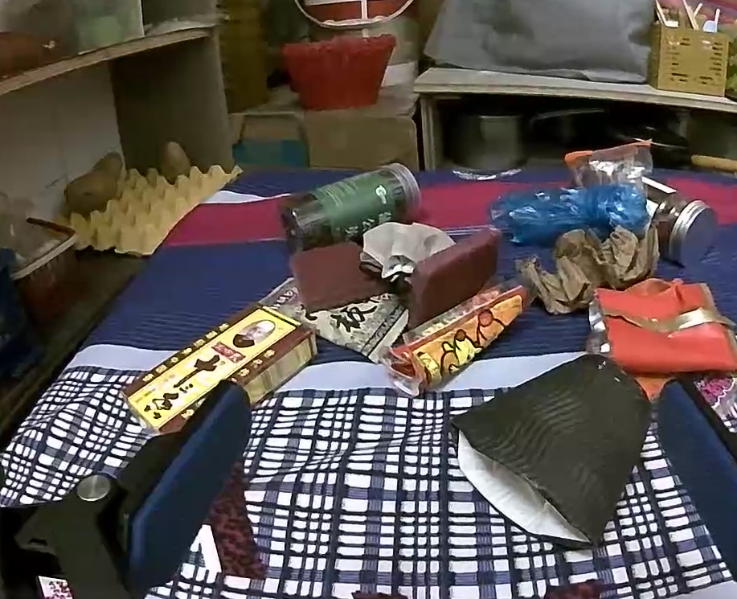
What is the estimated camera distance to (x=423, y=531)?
0.207 metres

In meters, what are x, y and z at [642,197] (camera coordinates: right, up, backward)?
(0.208, 0.076, -0.332)

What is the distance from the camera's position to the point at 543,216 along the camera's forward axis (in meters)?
0.383

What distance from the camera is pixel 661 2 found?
2.962ft

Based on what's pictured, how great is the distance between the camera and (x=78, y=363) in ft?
1.064

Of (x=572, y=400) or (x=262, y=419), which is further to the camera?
(x=262, y=419)

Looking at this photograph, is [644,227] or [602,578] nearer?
[602,578]

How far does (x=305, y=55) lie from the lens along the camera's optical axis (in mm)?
799

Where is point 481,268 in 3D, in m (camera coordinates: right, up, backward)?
(0.075, 0.021, -0.325)

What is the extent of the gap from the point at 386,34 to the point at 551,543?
92.1 cm

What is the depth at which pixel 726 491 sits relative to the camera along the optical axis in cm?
6.6

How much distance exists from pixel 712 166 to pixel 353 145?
2.161 feet

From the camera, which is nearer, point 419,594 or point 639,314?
point 419,594

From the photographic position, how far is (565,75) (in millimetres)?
841

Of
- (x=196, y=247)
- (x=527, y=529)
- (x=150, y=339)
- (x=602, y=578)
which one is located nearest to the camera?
(x=602, y=578)

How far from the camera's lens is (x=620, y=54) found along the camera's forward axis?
0.772m

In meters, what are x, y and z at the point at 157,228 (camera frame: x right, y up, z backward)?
(-0.308, 0.093, -0.668)

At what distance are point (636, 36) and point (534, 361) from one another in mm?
801

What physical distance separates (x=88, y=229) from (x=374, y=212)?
522 mm

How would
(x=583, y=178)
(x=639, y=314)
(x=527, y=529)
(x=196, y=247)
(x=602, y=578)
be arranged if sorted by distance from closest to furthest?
(x=602, y=578) → (x=527, y=529) → (x=639, y=314) → (x=583, y=178) → (x=196, y=247)

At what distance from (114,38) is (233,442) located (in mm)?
703

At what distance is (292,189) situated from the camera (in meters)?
0.546

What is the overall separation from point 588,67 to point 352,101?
464 millimetres
